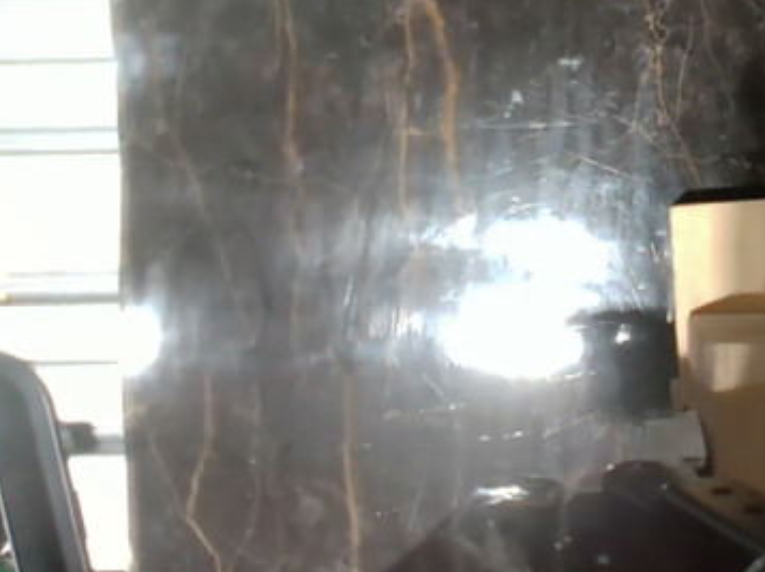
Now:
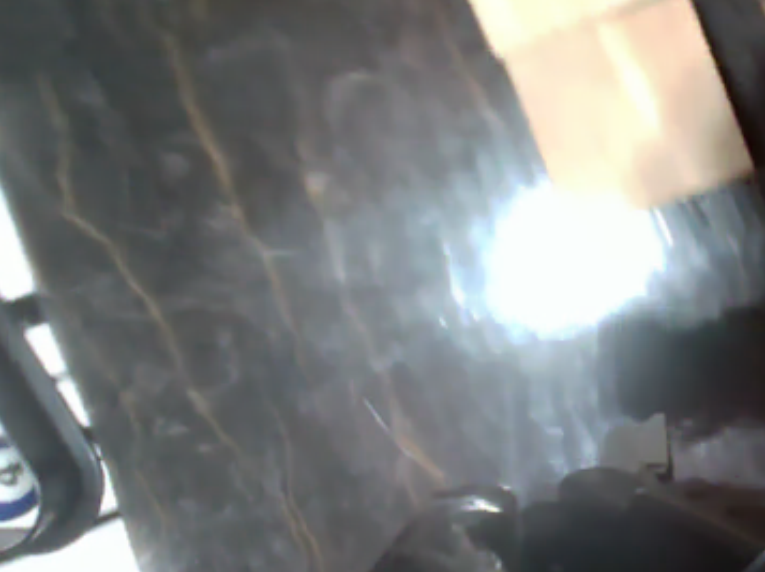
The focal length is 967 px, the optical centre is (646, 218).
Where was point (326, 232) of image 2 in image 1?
out of view
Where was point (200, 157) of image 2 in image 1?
[339, 509]
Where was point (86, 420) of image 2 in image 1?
out of view
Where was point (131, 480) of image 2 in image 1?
out of view
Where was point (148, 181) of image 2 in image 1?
[280, 513]
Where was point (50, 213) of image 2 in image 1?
[171, 508]
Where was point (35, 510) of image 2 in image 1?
out of view
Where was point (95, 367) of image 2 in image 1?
out of view
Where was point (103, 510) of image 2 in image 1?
out of view
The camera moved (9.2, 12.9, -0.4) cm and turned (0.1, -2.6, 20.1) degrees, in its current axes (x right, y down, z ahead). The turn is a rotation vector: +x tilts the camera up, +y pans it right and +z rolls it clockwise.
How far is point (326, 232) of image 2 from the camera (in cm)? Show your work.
In image 1: out of view, so can't triangulate
Depth by eye ~ 29.3 cm
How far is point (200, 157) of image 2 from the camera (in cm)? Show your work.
In image 1: (339, 509)
Lens distortion: small
Without the rotation = (339, 509) rotated by (-0.1, 2.6, -20.1) degrees = (503, 587)
Shift in y = 587 - 157 = 430 px
Pixels from centre = 587 - 218 = 369 px
Depth = (focal length * move down - pixels from centre * move ahead) / shift = (967 * 12.9 - 369 * (-0.4)) / 430 = (12474.3 - (-147.6)) / 430 = 12621.9 / 430 = 29.4 cm
